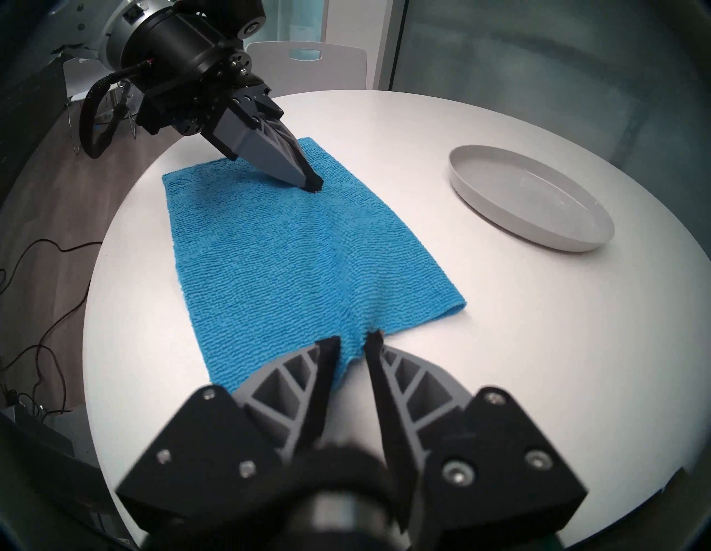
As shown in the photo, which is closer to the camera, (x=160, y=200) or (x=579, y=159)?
(x=160, y=200)

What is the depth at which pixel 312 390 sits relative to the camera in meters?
0.078

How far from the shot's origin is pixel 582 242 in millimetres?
193

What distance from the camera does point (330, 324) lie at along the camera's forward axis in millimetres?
132

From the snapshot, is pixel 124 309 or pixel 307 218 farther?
pixel 307 218

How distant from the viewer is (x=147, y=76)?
14.1 cm

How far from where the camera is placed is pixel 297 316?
13.5 cm

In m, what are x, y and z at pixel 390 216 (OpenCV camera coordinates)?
(0.029, -0.039, 0.202)

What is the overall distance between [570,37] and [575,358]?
92.1 cm

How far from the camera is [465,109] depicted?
56.5 cm

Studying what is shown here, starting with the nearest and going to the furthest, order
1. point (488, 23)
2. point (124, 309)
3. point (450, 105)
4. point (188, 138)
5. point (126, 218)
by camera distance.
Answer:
1. point (124, 309)
2. point (126, 218)
3. point (188, 138)
4. point (450, 105)
5. point (488, 23)

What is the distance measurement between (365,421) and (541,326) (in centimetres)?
12.5

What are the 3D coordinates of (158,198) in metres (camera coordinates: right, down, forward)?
(-0.153, -0.055, 0.197)

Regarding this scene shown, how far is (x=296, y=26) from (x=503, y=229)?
2.239 meters

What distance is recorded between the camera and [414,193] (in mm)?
248

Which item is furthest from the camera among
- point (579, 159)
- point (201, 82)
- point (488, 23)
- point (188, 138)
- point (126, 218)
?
point (488, 23)

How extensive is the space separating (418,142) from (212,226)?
0.946 feet

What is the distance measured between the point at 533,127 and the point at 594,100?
0.876 feet

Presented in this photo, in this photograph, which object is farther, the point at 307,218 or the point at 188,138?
the point at 188,138

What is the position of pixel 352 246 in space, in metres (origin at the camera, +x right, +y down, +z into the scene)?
(0.000, -0.015, 0.173)

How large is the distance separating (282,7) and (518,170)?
238.2 cm

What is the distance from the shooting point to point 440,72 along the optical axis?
36.57 inches

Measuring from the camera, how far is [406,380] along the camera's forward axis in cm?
9.4
